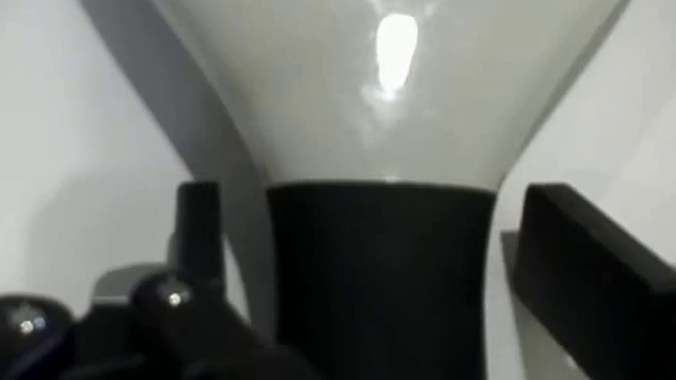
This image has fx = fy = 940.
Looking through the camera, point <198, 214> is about 0.147 m away.
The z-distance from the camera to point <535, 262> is 0.164 m.
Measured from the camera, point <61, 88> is 0.178 m away.
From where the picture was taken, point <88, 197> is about 0.174 m away.
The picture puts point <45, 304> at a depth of 0.115 m.
